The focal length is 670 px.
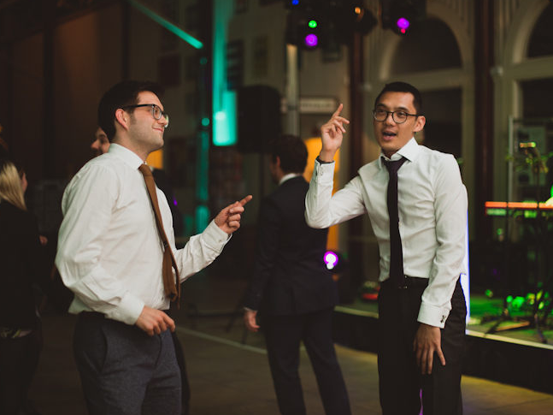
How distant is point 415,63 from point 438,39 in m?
0.50

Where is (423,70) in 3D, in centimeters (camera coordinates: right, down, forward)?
(200, -186, 907)

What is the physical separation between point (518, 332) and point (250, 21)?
8.06 m

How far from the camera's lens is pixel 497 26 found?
7.86m

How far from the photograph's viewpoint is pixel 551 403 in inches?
177

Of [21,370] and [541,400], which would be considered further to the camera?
[541,400]

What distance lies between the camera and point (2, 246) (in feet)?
11.3

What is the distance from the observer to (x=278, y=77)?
36.8ft

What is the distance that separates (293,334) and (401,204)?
134 cm

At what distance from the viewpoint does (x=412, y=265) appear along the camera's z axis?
8.00 ft

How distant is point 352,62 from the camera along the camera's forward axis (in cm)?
971

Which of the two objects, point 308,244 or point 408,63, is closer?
point 308,244

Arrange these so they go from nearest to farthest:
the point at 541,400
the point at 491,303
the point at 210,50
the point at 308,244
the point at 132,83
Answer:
the point at 132,83, the point at 308,244, the point at 541,400, the point at 491,303, the point at 210,50

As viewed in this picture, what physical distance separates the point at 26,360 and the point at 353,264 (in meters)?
6.49

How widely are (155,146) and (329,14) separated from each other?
455 centimetres

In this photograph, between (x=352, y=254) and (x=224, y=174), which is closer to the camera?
(x=352, y=254)

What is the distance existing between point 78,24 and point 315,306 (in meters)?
6.12

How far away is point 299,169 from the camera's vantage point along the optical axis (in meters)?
3.79

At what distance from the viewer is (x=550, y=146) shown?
705cm

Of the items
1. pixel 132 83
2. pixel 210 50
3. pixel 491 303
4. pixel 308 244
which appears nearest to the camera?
pixel 132 83

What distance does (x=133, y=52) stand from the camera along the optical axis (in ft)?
35.1

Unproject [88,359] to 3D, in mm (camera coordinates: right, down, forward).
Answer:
(-590, 478, 2085)

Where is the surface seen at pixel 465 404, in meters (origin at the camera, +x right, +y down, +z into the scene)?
(1.27, 1.32, 4.48)
